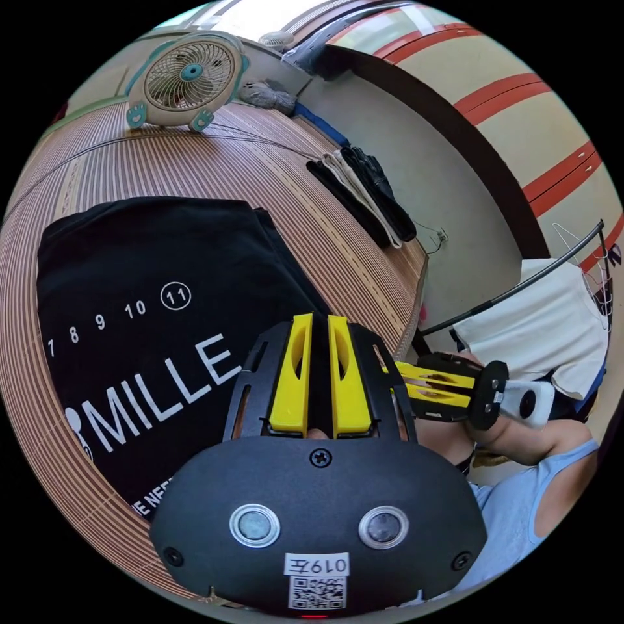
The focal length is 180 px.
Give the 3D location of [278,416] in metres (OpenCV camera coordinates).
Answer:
(-0.014, 0.038, 0.064)

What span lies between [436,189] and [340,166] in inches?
45.61

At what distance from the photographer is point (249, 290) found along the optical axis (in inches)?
8.70

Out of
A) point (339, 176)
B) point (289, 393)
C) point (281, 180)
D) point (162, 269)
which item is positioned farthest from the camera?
point (339, 176)

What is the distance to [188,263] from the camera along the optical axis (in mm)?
179

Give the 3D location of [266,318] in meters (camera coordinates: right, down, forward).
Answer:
(-0.059, 0.000, 0.224)

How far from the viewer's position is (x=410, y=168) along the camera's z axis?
1.076m

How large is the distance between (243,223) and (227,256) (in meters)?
0.061

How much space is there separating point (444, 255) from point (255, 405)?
1786 millimetres

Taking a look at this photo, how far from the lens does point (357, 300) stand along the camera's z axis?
1.293ft

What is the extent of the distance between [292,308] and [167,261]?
168 mm

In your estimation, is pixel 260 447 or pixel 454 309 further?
pixel 454 309

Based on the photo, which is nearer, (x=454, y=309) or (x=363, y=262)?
(x=363, y=262)

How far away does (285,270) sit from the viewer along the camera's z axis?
10.17 inches

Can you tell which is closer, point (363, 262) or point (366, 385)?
point (366, 385)

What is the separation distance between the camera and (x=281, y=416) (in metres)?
0.064

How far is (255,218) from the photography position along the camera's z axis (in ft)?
0.809

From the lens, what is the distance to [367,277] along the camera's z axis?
1.506ft

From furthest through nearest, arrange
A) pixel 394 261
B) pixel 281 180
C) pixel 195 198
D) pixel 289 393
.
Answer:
1. pixel 394 261
2. pixel 281 180
3. pixel 195 198
4. pixel 289 393

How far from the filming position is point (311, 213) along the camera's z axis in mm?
421

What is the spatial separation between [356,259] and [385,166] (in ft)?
4.585

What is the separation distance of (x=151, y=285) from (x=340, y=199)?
2.032 feet

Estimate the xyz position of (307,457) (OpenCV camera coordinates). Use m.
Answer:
(-0.002, 0.042, 0.046)
